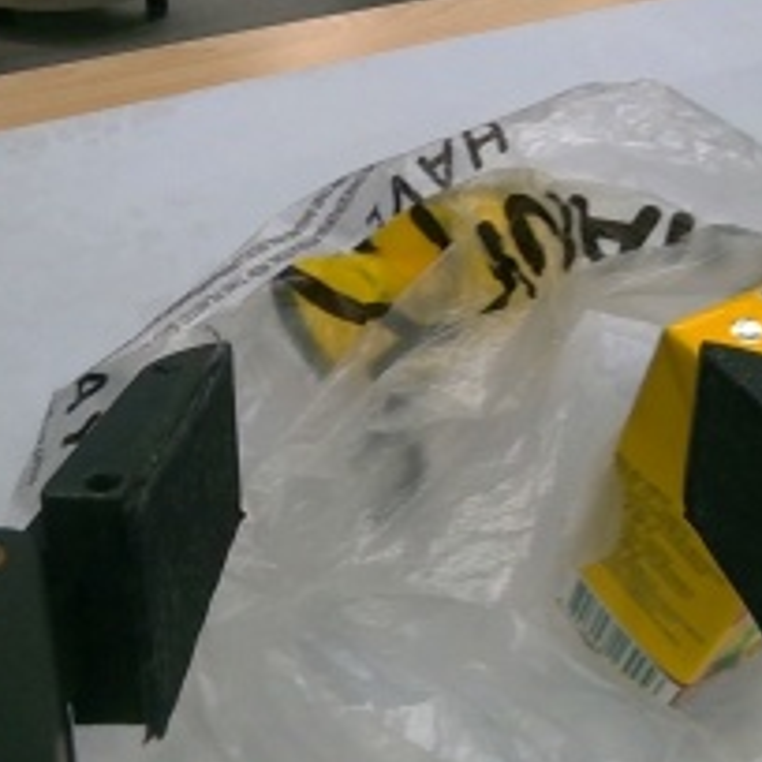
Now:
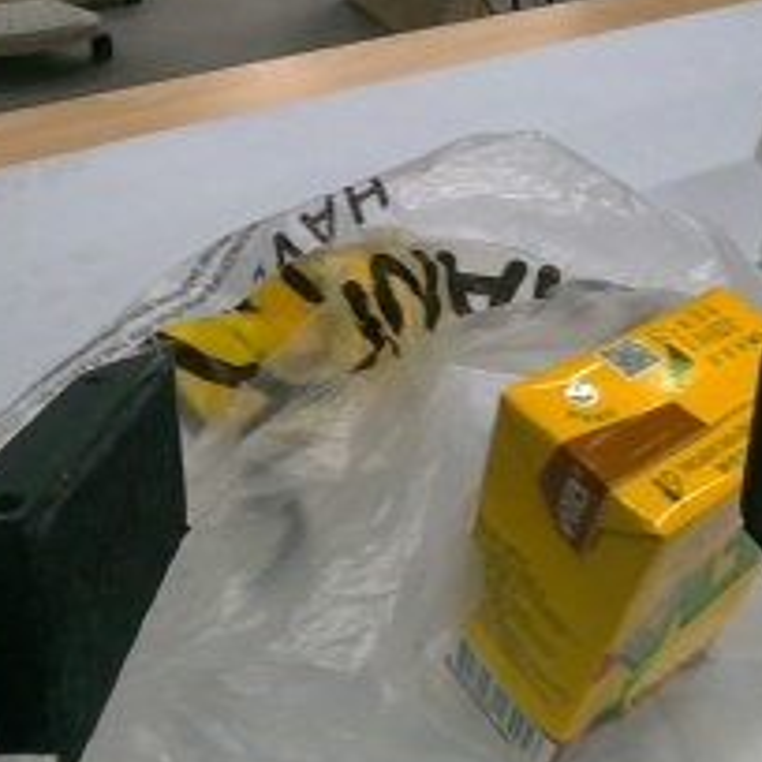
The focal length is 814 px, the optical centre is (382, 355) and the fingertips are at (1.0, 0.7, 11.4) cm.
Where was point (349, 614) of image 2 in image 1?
[484, 549]
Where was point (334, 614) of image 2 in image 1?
[469, 549]
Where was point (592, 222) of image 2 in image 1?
[715, 172]
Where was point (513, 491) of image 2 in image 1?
[661, 431]
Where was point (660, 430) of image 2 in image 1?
out of view
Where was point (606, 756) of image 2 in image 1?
[718, 704]
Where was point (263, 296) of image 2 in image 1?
[384, 237]
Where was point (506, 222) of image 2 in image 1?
[626, 170]
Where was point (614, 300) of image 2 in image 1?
[754, 247]
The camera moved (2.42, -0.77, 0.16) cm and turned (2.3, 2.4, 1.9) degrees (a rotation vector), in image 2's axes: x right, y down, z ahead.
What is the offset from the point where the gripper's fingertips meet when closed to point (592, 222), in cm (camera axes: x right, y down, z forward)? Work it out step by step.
Match in image 1: (715, 172)
Lens distortion: small
Corrected for the turn = (715, 172) rotated by (-2.3, -2.4, -1.9) degrees = (668, 199)
Parallax in x = 668 − 592 = 76 px
Pixels from centre = 668 − 382 = 286 px
Depth = (focal length × move right − pixels from centre × move ahead) ÷ parallax = (814 × 2.42 − 286 × 0.16) ÷ 76 = (1969.88 − 45.76) ÷ 76 = 1924.12 ÷ 76 = 25.3 cm
Right of the camera = (x − centre x) × depth ÷ focal length = (592 − 382) × 25.3 ÷ 814 = 6.5 cm
Down from the camera = (y − centre y) × depth ÷ focal length = (222 − 355) × 25.3 ÷ 814 = -4.1 cm
Offset = (right, down, depth) − fingertips = (6.5, -4.1, 25.3) − (1.0, 0.7, 11.4) = (5.5, -4.8, 13.9) cm
Would closing now pinch that exact spot? no
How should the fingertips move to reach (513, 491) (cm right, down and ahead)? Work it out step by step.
Match in image 1: (661, 431)
Lens distortion: small
Corrected for the turn = (661, 431) rotated by (-2.3, -2.4, -1.9) degrees = (627, 454)
Parallax in x = 627 − 513 = 114 px
Pixels from centre = 627 − 382 = 245 px
Depth = (focal length × move right − pixels from centre × move ahead) ÷ parallax = (814 × 2.42 − 245 × 0.16) ÷ 114 = (1969.88 − 39.2) ÷ 114 = 1930.68 ÷ 114 = 16.9 cm
Right of the camera = (x − centre x) × depth ÷ focal length = (513 − 382) × 16.9 ÷ 814 = 2.7 cm
Down from the camera = (y − centre y) × depth ÷ focal length = (491 − 355) × 16.9 ÷ 814 = 2.8 cm
Offset = (right, down, depth) − fingertips = (2.7, 2.8, 16.9) − (1.0, 0.7, 11.4) = (1.7, 2.1, 5.5) cm
Would closing now pinch that exact spot? no
